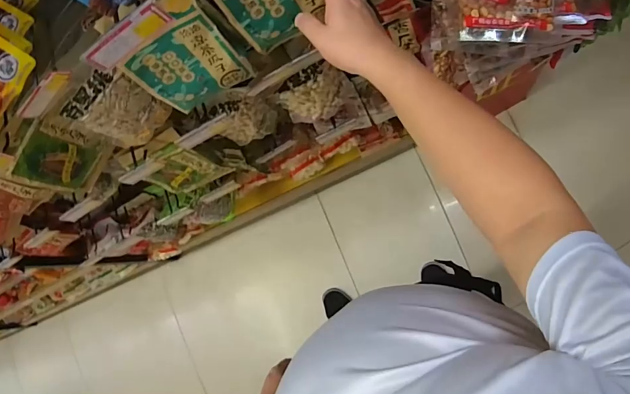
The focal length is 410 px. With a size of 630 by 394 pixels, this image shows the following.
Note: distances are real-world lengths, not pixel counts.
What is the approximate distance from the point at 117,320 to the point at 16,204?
1323 mm

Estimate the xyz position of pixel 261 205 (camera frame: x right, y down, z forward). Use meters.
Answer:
(-0.203, 0.031, 1.545)

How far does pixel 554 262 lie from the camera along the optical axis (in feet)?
0.920

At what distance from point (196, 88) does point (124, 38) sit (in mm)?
189

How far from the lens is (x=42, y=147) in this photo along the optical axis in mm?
537

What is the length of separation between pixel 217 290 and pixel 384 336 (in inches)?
53.70

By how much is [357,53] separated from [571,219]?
0.269 meters

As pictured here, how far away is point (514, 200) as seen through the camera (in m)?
0.332

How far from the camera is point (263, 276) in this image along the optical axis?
1.579 meters

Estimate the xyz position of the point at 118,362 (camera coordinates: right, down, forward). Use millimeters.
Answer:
(-997, 856, 1785)

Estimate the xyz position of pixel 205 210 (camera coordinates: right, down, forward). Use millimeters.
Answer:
(-323, 39, 1169)

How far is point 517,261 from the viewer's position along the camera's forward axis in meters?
0.332

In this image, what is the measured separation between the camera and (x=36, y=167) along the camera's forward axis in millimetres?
550

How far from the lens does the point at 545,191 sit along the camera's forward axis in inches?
12.77

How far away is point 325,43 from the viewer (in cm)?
41.8

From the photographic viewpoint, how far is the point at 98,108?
0.534 metres
